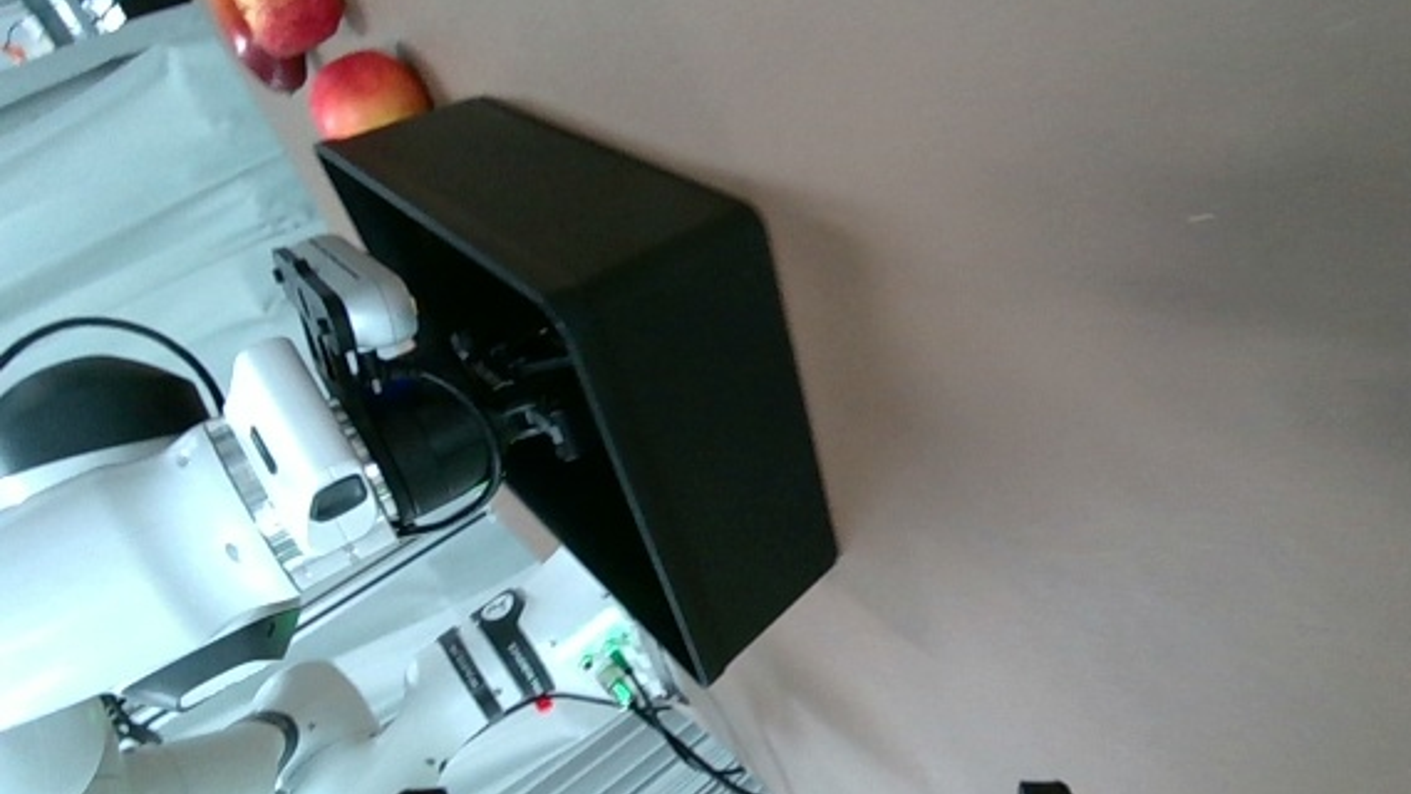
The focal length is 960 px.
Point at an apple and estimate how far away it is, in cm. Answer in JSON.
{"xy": [360, 93], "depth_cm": 63.1}
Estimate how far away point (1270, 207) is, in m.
0.22
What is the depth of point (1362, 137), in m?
0.20
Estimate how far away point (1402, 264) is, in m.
0.21
